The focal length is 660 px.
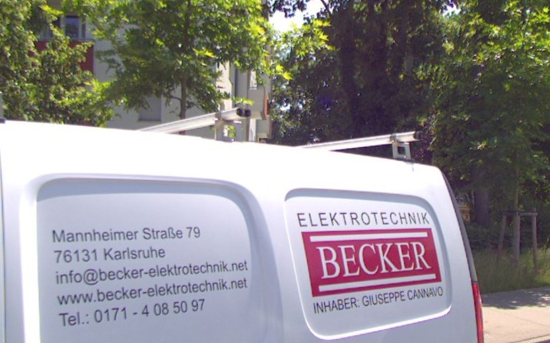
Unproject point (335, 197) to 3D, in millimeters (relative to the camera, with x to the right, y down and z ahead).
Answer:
(228, 97, 2456)

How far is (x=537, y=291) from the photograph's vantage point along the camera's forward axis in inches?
432

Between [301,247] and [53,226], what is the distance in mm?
873

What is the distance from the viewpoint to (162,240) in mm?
1931

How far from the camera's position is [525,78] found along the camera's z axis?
42.2ft

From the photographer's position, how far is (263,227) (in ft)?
7.27

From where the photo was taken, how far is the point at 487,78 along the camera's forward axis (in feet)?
43.6

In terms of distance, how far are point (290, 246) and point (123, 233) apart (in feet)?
2.06

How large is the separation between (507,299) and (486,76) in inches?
204

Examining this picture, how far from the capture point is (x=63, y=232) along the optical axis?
1.76 meters

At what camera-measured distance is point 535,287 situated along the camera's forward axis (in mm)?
11426

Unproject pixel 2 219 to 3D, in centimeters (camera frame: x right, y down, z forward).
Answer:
(-68, 12, 165)

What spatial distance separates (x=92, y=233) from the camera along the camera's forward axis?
184cm

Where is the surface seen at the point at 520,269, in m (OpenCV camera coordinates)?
(4.68, 1.81, 12.32)

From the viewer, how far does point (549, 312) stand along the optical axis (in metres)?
8.95

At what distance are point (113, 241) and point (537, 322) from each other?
7.46 meters
